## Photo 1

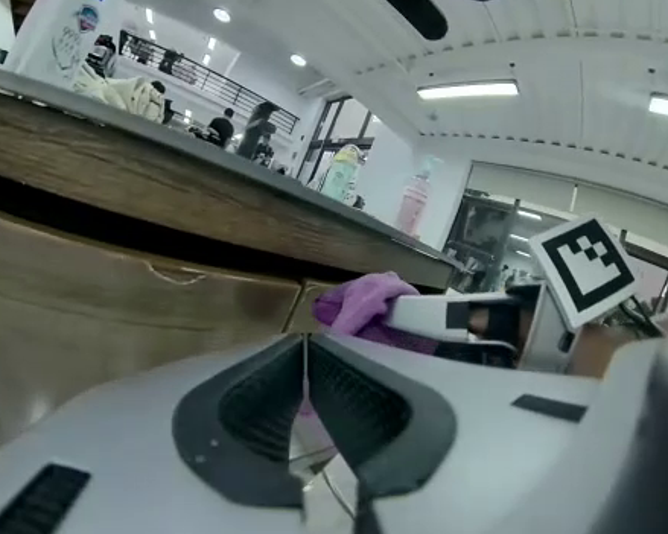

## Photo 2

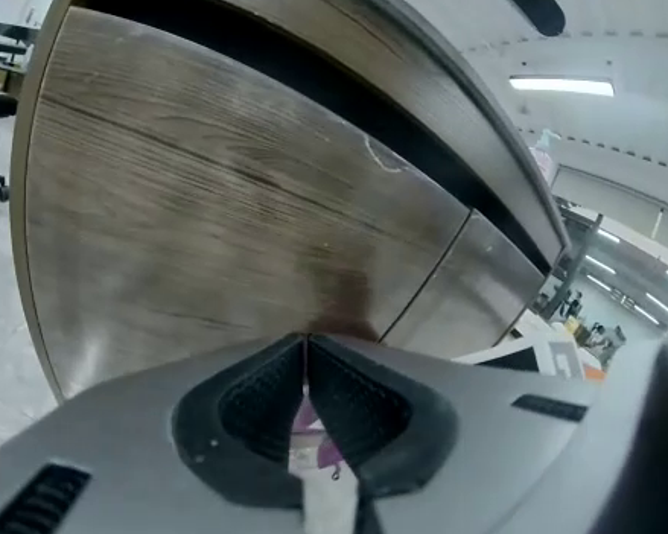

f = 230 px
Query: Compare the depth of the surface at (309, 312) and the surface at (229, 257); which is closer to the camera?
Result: The surface at (229, 257)
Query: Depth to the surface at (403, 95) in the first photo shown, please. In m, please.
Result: 2.873 m
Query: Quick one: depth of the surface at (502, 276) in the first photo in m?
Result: 3.309 m
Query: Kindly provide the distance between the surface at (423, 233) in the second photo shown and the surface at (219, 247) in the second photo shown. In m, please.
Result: 0.176 m
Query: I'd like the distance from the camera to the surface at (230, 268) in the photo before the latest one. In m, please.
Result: 0.189 m
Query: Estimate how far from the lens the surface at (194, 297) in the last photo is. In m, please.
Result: 0.162 m
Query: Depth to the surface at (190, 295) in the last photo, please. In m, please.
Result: 0.161 m
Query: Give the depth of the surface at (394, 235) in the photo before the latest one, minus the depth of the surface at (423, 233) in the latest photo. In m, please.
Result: 0.072 m
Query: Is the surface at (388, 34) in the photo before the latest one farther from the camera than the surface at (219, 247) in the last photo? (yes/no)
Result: Yes
